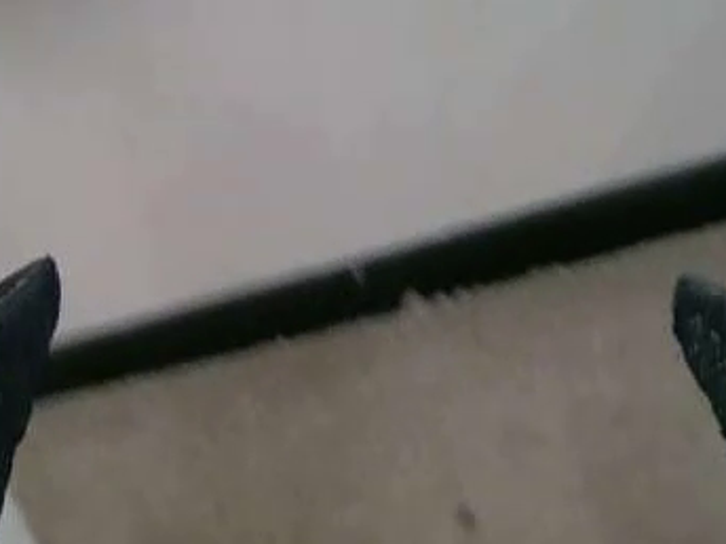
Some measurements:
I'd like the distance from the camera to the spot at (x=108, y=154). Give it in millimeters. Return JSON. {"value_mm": 574}
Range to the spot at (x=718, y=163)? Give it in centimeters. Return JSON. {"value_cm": 60.9}
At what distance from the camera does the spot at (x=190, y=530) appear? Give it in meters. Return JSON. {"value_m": 0.556}
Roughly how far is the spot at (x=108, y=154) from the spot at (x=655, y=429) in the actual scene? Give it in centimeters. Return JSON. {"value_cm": 46.4}
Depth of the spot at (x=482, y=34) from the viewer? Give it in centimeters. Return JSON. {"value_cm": 54.7}
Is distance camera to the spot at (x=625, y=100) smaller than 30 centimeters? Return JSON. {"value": false}
